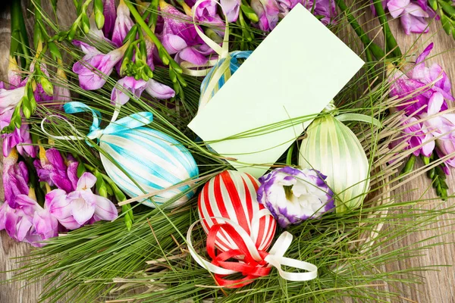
The blue ribbon seen at (112, 125) is how far from the blue and white striped egg seen at (149, 164) in millimeters? A rough figure will do.
34 mm
At what distance from the camera does the blue ribbon seen at (112, 125) appear in millimeters? A rough figure will do.
418 mm
Give the depth of the red and white striped egg seen at (234, 208) relative to the camera. (in millimeters) A rough figure will do.
403 mm
What's the depth of the blue and white striped egg seen at (149, 164) in this frame in millimeters? A rough figure will do.
412 mm
What's the camera depth reading for the curled ribbon seen at (247, 255) in millimeters? A rough figure will do.
397 mm
How far does the camera sit from the spot at pixel (29, 226) in millimeters? A rough figure will do.
443 mm
